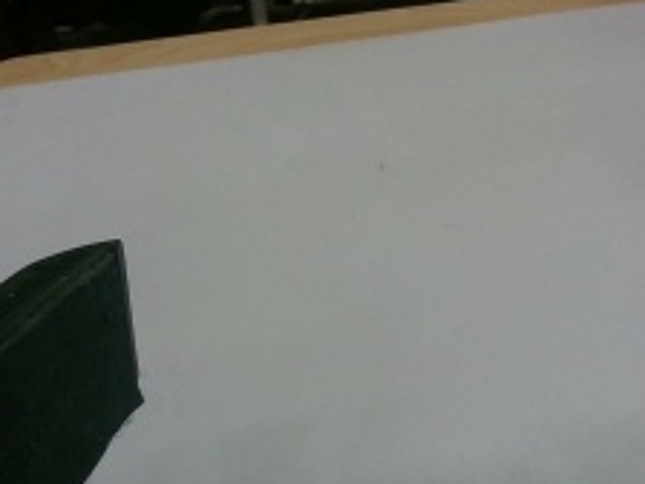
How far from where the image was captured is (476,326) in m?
0.22

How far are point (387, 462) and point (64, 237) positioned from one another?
6.70 inches

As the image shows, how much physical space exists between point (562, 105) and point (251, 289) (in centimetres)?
21.1

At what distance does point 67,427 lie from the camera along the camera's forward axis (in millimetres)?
74

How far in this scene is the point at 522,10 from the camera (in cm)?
50.5

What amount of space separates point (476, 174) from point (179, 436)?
0.18 m

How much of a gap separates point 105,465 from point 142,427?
0.01 metres

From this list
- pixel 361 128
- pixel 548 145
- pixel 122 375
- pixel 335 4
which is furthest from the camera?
pixel 335 4

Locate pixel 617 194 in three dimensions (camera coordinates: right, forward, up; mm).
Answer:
(136, 275, 22)

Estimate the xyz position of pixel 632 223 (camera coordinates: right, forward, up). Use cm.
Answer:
(13.4, 25.8, 0.8)

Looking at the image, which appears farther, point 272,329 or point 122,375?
point 272,329

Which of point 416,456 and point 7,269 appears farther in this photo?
point 7,269

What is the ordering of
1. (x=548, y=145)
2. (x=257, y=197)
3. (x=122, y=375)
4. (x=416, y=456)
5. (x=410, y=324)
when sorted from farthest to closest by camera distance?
1. (x=548, y=145)
2. (x=257, y=197)
3. (x=410, y=324)
4. (x=416, y=456)
5. (x=122, y=375)

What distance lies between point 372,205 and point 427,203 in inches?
0.97

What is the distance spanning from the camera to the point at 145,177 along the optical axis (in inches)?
12.00

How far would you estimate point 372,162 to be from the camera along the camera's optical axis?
30.5 cm

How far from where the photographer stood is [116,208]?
11.32 inches

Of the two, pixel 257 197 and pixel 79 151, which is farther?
pixel 79 151

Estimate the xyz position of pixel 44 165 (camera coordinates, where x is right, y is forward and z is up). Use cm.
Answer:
(-13.5, 31.8, 3.7)

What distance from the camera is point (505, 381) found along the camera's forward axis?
201mm

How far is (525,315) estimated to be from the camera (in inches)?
8.77

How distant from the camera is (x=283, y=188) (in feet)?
0.96

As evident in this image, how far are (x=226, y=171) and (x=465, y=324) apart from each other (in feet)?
0.47
